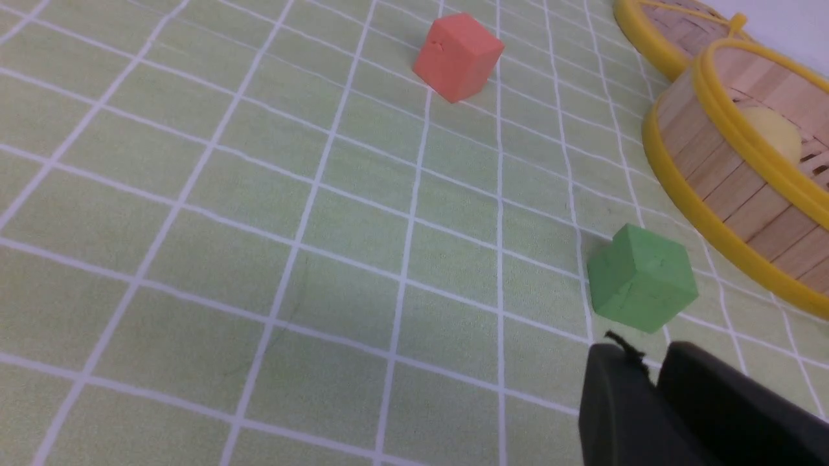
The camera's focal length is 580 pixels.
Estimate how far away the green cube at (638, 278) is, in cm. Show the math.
Real size: about 5.4 cm
Edges: (589, 258), (692, 301)
Size in the image = sqrt((692 - 589)^2 + (301 - 258)^2) = 112 px
Distance = focal length * real size / size in the image = 580 * 5.4 / 112 = 28.0 cm
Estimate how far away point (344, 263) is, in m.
0.250
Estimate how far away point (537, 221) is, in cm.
32.5
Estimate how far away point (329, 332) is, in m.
0.225
